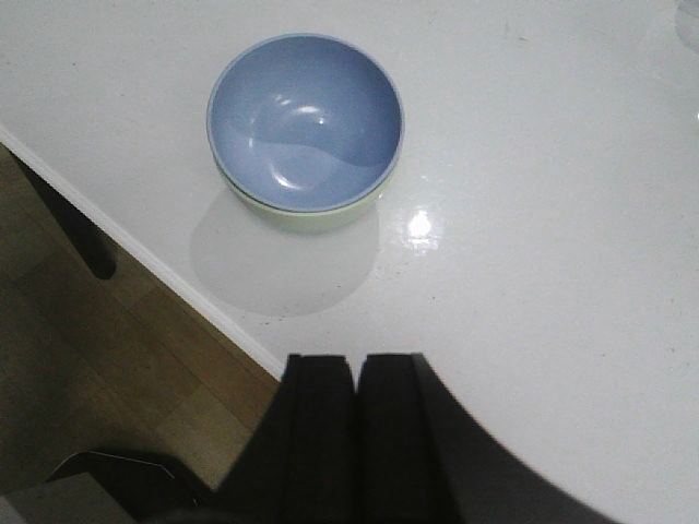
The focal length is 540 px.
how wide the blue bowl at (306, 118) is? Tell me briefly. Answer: Around 13.8 cm across.
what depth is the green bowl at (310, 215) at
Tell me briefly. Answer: I'd estimate 34.5 cm.
